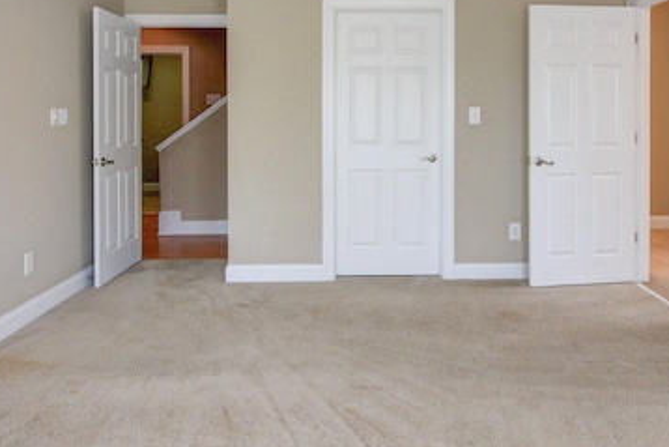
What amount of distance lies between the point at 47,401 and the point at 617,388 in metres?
2.47

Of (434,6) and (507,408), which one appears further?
(434,6)

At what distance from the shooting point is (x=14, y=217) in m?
3.58

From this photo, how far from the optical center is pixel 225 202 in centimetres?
653

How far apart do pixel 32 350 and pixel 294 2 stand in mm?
2753

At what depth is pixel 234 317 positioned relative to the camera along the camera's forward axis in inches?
150

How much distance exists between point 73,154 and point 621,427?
12.2 feet

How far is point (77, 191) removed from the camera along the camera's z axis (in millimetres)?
4370

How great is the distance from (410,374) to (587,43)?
2684mm

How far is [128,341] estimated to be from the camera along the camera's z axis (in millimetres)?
3438

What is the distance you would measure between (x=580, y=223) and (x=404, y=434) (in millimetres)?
2498

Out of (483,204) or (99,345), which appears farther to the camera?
(483,204)

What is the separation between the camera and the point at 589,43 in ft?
13.3

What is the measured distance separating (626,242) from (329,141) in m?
2.27

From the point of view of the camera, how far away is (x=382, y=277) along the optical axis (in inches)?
180

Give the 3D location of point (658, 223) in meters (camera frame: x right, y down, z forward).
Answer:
(3.54, -0.01, 6.44)

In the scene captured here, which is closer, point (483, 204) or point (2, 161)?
point (2, 161)

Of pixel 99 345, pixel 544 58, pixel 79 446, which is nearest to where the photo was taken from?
pixel 79 446

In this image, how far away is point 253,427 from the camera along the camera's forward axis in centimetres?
246

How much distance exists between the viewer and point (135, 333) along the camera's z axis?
3.56 m

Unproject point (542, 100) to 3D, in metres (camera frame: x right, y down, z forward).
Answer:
(1.46, -0.86, 4.07)

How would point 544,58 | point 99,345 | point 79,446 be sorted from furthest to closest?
point 544,58, point 99,345, point 79,446

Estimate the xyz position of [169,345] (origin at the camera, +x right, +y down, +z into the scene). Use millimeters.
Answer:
(-876, 635, 3372)
